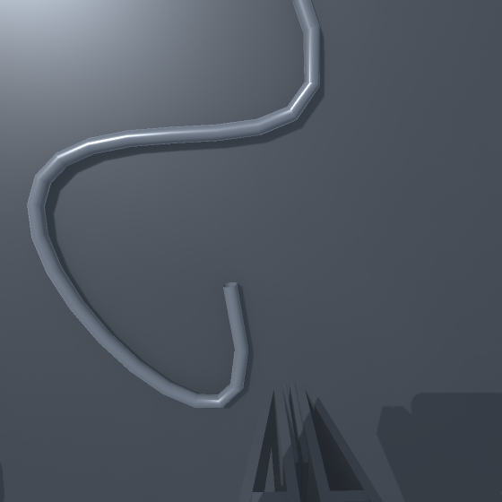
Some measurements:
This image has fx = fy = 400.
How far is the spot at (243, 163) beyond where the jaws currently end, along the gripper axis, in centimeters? 9 centimeters
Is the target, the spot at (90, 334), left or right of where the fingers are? Left
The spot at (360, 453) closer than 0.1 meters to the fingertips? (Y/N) N
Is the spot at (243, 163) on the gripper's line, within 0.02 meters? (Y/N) N
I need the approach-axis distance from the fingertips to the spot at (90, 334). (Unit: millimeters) 83 millimeters
